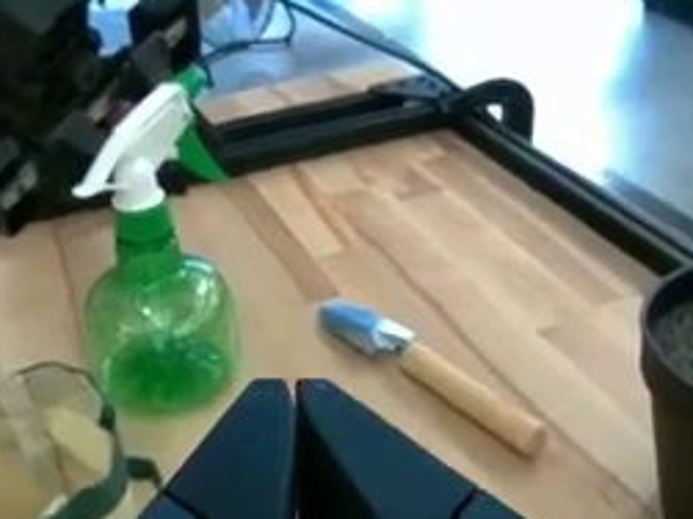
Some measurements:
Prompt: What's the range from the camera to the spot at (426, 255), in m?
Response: ~0.622 metres

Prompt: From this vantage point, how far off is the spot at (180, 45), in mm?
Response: ~555 millimetres

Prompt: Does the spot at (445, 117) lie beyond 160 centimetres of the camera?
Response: No

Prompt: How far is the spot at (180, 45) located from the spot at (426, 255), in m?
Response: ~0.214 metres

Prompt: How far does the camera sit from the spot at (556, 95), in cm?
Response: ~303.2 centimetres

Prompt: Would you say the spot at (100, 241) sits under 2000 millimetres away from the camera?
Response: Yes

